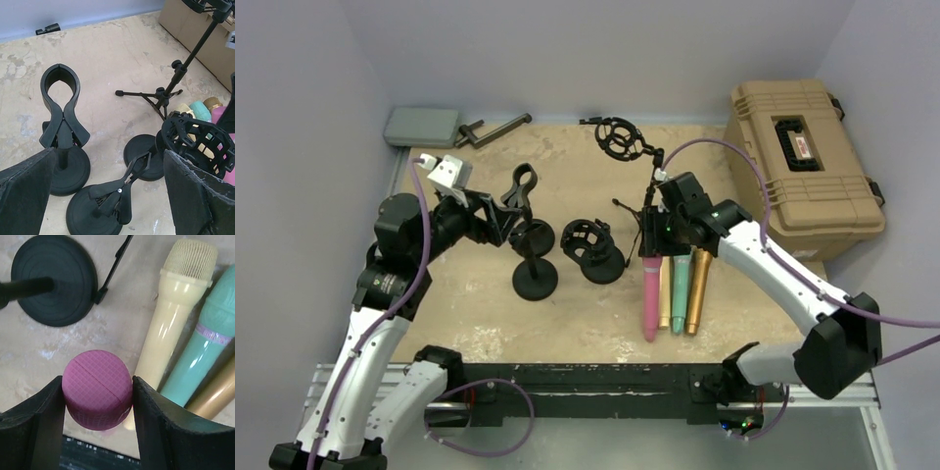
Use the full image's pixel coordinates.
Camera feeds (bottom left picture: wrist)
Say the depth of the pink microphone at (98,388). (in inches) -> 4.8
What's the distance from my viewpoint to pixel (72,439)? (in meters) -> 0.352
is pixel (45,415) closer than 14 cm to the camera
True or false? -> true
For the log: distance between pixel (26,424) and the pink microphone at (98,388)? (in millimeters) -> 58
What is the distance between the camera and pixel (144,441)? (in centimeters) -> 10.3
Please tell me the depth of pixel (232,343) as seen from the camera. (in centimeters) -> 24.9
